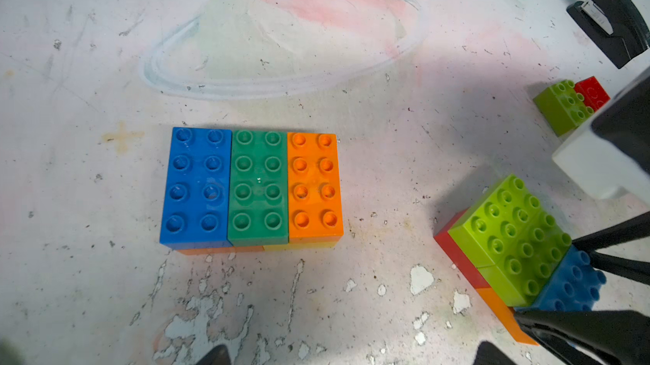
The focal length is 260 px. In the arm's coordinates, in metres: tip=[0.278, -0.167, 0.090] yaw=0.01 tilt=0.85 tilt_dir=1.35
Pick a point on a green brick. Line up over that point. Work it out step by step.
Green brick: pixel (259, 203)
Where the gripper would land: (321, 326)
Error right in the picture ≈ -0.043 m
Error up in the picture ≈ 0.063 m
Picture right, in the arm's axes = (cos(yaw), sin(yaw)) = (cos(0.01), sin(0.01)) = (1.000, 0.010)
Picture up, in the arm's axes = (-sin(yaw), cos(yaw)) = (-0.010, 1.000)
Move = error right × picture right + error up × picture up = -0.043 × (1.000, 0.010) + 0.063 × (-0.010, 1.000) = (-0.044, 0.063) m
Target = tip + move = (0.278, -0.167) + (-0.044, 0.063) = (0.234, -0.104) m
Length of the move = √((-0.044)² + 0.063²) = 0.077 m
Lined up to begin with (within 0.02 m)? 0.077 ≥ 0.02, so no
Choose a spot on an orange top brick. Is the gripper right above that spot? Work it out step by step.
Orange top brick: pixel (316, 214)
Where the gripper would land: (321, 326)
Error right in the picture ≈ -0.011 m
Error up in the picture ≈ 0.059 m
Picture right, in the arm's axes = (cos(yaw), sin(yaw)) = (cos(0.01), sin(0.01)) = (1.000, 0.010)
Picture up, in the arm's axes = (-sin(yaw), cos(yaw)) = (-0.010, 1.000)
Move = error right × picture right + error up × picture up = -0.011 × (1.000, 0.010) + 0.059 × (-0.010, 1.000) = (-0.012, 0.059) m
Target = tip + move = (0.278, -0.167) + (-0.012, 0.059) = (0.266, -0.108) m
Length of the move = √((-0.012)² + 0.059²) = 0.060 m
Lined up (within 0.02 m)? 0.060 ≥ 0.02, so no
